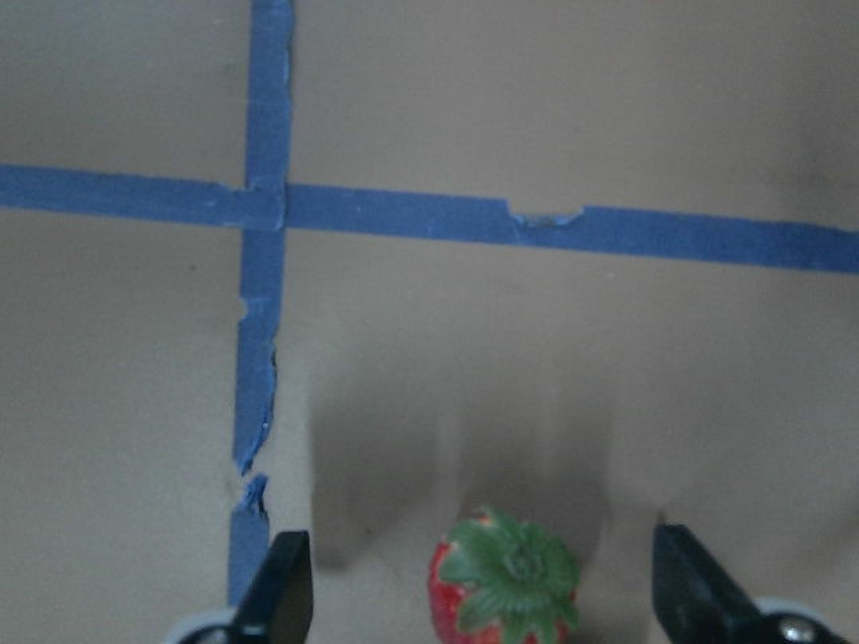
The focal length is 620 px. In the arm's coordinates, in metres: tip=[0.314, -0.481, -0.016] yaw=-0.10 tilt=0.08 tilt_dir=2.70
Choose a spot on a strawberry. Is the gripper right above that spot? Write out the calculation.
Strawberry: pixel (502, 576)
Spot straight below the gripper: (478, 548)
Gap right in the image: about 0.006 m
Gap up in the image: about 0.011 m (as if seen from straight overhead; perspective puts the point's pixel below the landing spot)
Image right, in the arm's axes = (cos(yaw), sin(yaw)) = (cos(-0.10), sin(-0.10)) = (0.995, -0.100)
Image up, in the arm's axes = (-sin(yaw), cos(yaw)) = (0.100, 0.995)
Move = gap right * image right + gap up * image up = 0.006 * (0.995, -0.100) + 0.011 * (0.100, 0.995) = (0.007, 0.010) m
New position = tip + move = (0.314, -0.481) + (0.007, 0.010) = (0.321, -0.471) m
Length of the move = sqrt(0.007^2 + 0.010^2) = 0.012 m
Lined up (within 0.02 m)? 0.012 < 0.02, so yes
